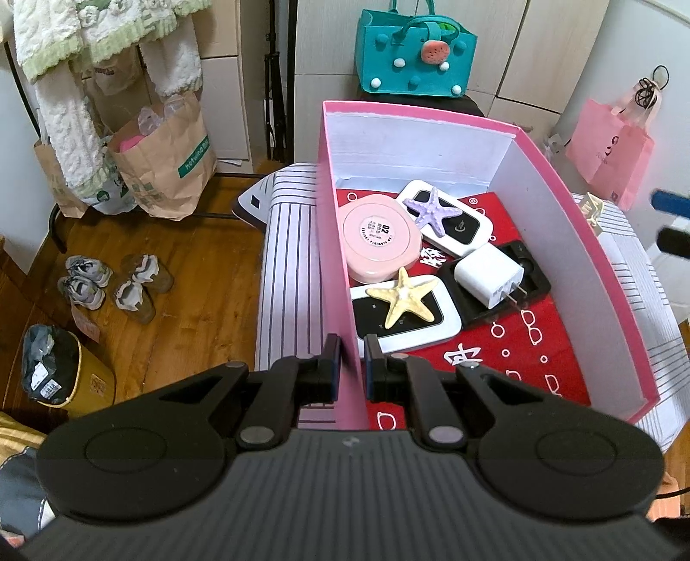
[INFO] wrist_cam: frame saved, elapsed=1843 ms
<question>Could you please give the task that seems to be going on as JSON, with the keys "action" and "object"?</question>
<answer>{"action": "grip the side wall", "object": "open pink box with items inside"}</answer>
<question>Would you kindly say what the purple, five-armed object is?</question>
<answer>It is a purple starfish ornament.</answer>
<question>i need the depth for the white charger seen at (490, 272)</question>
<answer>9.5 inches</answer>
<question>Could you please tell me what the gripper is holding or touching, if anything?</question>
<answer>The side wall of the box</answer>
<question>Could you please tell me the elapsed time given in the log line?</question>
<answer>1843 ms</answer>
